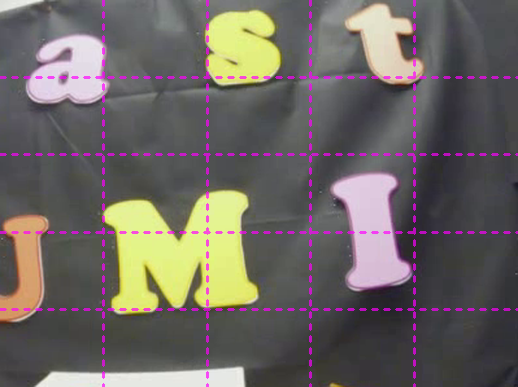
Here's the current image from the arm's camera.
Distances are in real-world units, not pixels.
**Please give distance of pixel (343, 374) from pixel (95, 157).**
88.0 centimetres

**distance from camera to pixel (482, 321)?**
96.2 centimetres or so.

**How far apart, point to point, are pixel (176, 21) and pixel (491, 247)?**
Close to 109.5 centimetres.

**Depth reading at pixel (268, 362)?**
Maybe 91.8 centimetres.

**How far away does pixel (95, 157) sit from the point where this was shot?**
It's roughly 97.7 centimetres from the lens.

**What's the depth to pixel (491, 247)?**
99.1 centimetres from the camera.

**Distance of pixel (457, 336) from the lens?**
95.7 centimetres or so.

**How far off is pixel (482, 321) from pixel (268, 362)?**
Around 59.7 centimetres.

